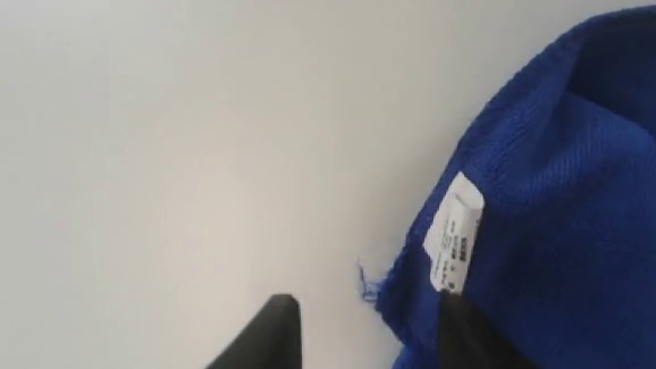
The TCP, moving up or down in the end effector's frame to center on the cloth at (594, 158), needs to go 24 mm up.
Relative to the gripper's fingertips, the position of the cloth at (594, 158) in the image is higher.
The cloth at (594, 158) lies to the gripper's right.
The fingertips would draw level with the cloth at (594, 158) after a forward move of 48 mm.
